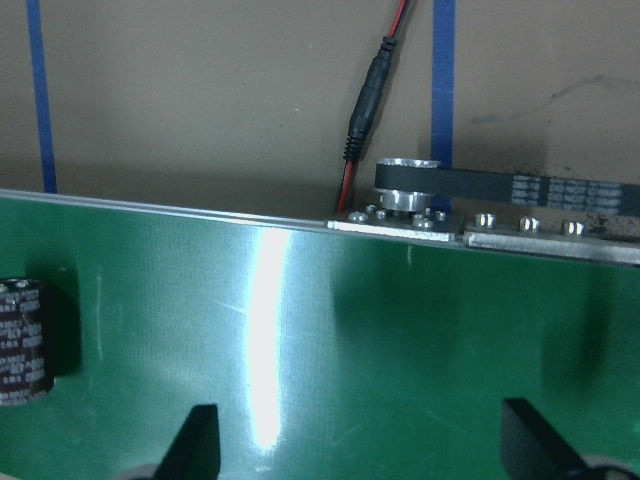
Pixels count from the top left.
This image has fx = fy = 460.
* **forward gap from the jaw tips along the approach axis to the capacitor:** 4.7cm.
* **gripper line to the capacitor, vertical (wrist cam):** Up by 0.9cm.
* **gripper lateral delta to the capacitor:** Left by 14.6cm.
